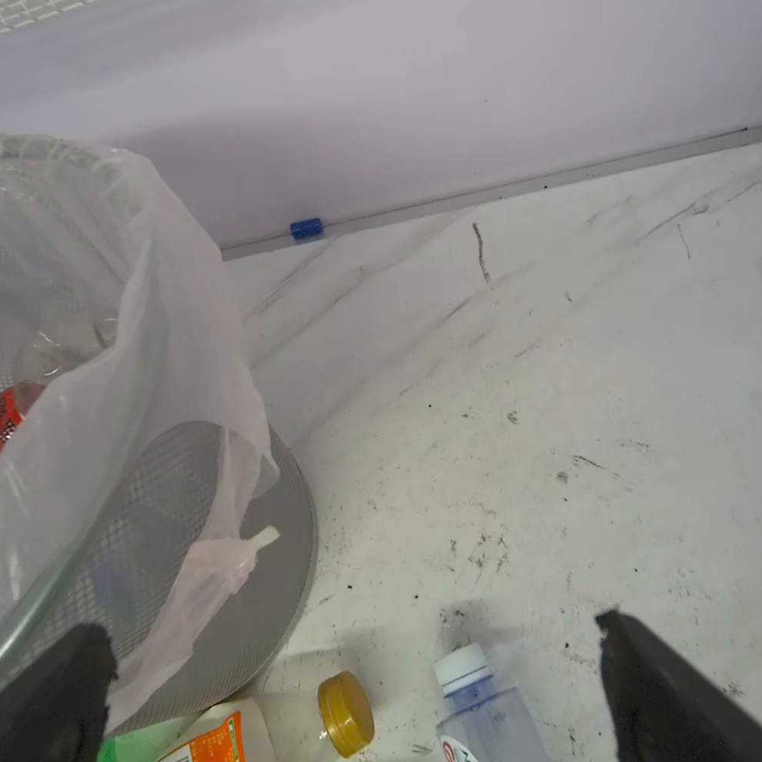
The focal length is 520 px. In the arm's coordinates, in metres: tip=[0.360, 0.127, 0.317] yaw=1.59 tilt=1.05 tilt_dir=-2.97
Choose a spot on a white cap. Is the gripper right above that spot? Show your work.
White cap: pixel (461, 669)
Going straight down, the gripper lands at: (458, 682)
Gap right in the image ≈ 0.002 m
Gap up in the image ≈ 0.007 m
Image right, in the arm's axes = (cos(yaw), sin(yaw)) = (cos(1.59), sin(1.59)) = (-0.019, 1.000)
Image up, in the arm's axes = (-sin(yaw), cos(yaw)) = (-1.000, -0.019)
Move = gap right × image right + gap up × image up = 0.002 × (-0.019, 1.000) + 0.007 × (-1.000, -0.019) = (-0.007, 0.002) m
New position = tip + move = (0.360, 0.127) + (-0.007, 0.002) = (0.353, 0.129) m
Distance to move = √((-0.007)² + 0.002²) = 0.007 m
Lined up (within 0.02 m)? 0.007 < 0.02, so yes
